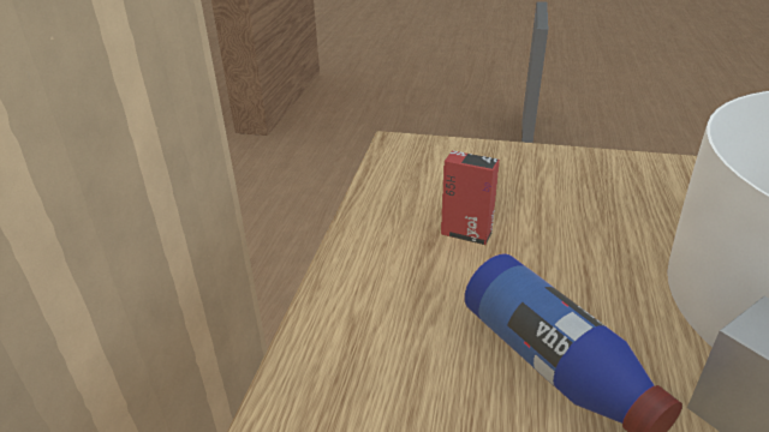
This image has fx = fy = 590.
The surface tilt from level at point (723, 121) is 90°.
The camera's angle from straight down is 56°.
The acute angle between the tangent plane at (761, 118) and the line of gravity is 0°.
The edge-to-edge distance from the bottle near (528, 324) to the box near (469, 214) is 60 mm.
